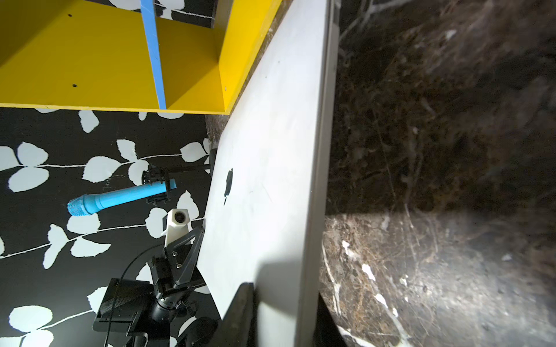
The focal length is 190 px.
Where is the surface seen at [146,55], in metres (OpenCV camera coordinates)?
(-0.265, -0.236, 0.399)

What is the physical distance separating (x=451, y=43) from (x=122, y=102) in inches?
18.47

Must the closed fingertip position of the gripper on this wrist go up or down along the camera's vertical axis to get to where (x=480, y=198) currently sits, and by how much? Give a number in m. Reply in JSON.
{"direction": "up", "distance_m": 0.042}

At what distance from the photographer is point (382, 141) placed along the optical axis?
13.4cm

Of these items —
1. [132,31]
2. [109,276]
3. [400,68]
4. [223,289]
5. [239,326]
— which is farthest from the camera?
[109,276]

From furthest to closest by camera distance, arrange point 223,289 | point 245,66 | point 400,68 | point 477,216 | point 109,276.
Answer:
1. point 109,276
2. point 245,66
3. point 223,289
4. point 400,68
5. point 477,216

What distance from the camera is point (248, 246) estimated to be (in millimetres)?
123

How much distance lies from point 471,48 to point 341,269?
165 mm

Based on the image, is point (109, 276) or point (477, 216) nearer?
point (477, 216)

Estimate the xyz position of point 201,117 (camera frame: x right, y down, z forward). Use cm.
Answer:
(-30.2, -23.1, 79.6)

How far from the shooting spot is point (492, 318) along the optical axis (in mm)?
93

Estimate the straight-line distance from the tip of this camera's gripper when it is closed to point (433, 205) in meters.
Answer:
0.098

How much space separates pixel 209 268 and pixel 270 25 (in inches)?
11.45

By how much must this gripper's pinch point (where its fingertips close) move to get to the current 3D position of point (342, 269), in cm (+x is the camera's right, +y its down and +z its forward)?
(6.1, 2.8, 8.5)

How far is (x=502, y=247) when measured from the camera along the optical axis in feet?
0.289

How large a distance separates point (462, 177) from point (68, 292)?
0.903 meters

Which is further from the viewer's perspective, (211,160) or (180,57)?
(211,160)

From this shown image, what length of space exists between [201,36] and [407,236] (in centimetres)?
52.9

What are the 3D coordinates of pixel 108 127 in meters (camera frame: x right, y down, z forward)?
(-0.573, -0.163, 0.666)

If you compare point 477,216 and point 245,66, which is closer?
point 477,216

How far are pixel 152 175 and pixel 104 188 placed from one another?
281mm

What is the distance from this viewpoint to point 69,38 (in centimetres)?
34.6

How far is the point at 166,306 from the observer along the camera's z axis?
0.294m

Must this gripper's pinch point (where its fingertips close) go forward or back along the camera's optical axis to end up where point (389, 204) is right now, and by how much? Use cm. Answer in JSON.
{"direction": "forward", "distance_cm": 3.8}

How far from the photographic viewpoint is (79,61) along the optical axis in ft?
1.140

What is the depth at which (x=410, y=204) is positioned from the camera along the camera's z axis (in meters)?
0.122

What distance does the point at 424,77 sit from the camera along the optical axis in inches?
4.30
